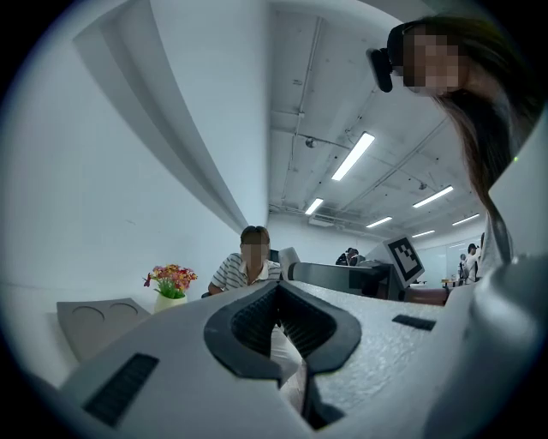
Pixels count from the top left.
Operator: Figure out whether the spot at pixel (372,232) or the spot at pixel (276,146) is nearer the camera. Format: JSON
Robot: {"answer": "spot at pixel (276,146)"}
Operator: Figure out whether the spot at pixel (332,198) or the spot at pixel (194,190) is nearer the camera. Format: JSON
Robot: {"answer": "spot at pixel (194,190)"}
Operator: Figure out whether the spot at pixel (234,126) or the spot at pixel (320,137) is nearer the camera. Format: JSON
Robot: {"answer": "spot at pixel (234,126)"}
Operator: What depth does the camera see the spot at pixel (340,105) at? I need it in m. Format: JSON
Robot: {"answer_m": 1.43}
